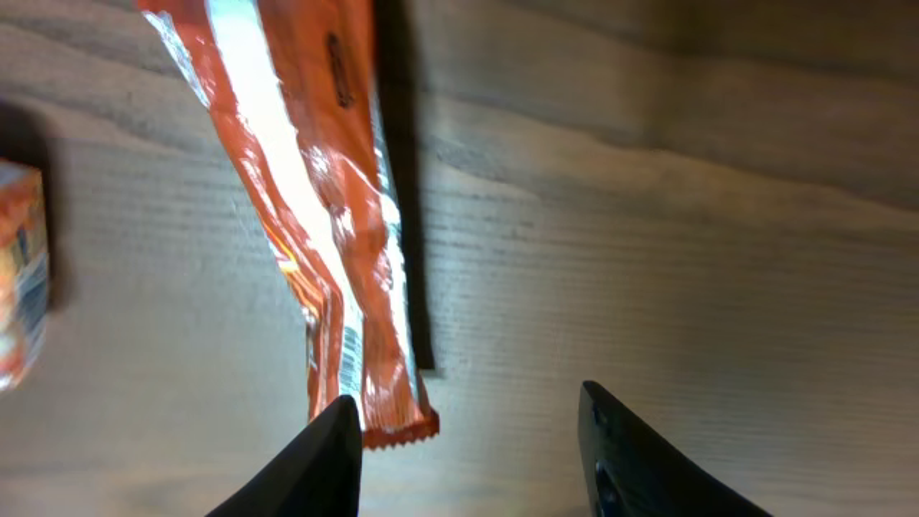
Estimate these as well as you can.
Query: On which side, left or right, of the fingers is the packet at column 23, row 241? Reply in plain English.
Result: Easy: left.
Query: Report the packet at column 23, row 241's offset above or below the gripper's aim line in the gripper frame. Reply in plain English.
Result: Nudge it 0.021 m up.
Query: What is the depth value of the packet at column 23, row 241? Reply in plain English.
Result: Maybe 0.129 m.
